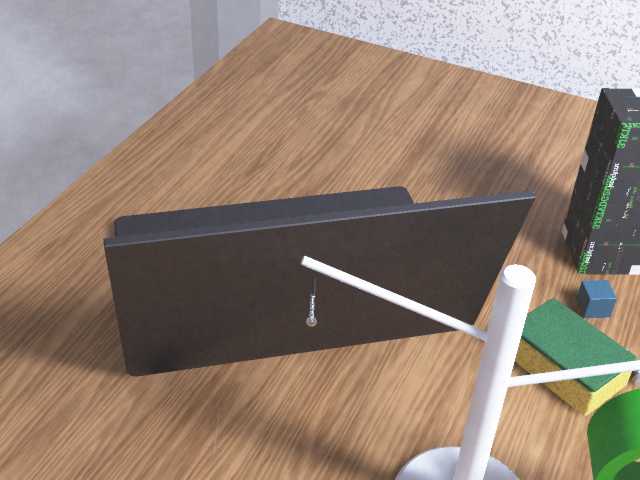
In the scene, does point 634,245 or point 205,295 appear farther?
point 634,245

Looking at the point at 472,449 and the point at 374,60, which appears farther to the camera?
the point at 374,60

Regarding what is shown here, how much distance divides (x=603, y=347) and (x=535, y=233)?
0.713 ft

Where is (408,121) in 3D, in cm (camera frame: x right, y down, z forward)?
(11.8, -15.8, 118.8)

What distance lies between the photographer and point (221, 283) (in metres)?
0.725

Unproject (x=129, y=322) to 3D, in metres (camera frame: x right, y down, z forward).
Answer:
(-0.160, 0.069, 0.746)

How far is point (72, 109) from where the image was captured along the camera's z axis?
7.895ft

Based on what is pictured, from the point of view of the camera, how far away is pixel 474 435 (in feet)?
2.141

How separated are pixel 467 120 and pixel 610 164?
0.344m

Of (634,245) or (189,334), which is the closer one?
(189,334)

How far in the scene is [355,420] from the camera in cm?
80.1

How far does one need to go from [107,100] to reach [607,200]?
5.947 feet

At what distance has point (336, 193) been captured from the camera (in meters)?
1.040

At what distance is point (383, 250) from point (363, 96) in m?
0.539

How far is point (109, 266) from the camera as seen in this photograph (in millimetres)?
672

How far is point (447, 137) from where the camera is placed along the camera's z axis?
1162 millimetres

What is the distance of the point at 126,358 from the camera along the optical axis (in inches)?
31.37
